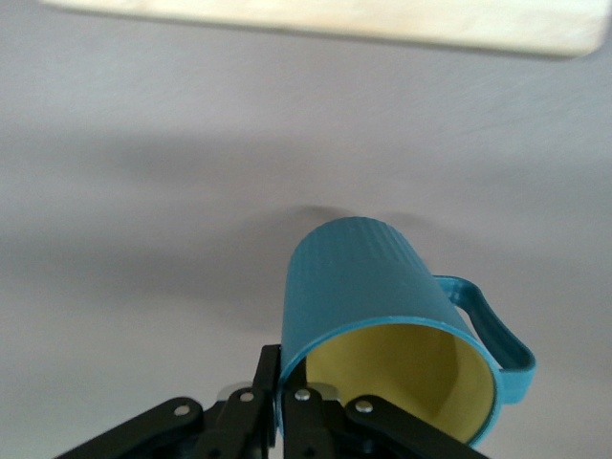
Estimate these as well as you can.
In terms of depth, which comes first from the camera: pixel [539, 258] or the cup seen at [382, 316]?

I'd say the cup seen at [382, 316].

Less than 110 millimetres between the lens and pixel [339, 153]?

Nope

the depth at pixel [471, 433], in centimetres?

Maybe 13.4 centimetres.

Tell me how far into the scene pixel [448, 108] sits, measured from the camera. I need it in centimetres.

I'd estimate 23.0 centimetres.

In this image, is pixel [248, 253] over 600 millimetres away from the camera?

Nope

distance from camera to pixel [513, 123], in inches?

Approximately 9.0 inches.

